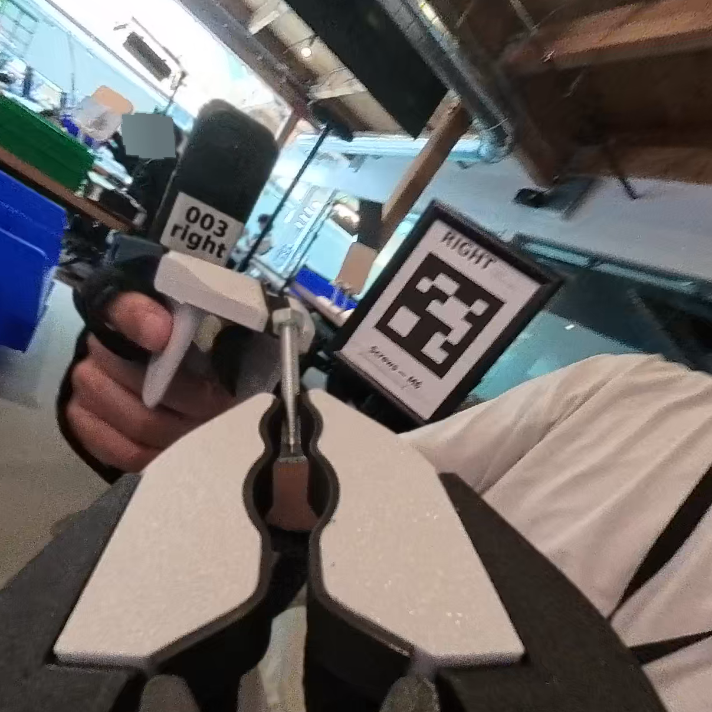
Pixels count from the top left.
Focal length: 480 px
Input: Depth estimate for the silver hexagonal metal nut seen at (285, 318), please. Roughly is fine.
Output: 15 centimeters.
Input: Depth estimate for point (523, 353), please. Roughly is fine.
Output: 464 centimeters.
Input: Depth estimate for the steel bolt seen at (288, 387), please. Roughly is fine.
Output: 13 centimeters.
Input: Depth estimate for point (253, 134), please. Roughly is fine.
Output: 26 centimeters.
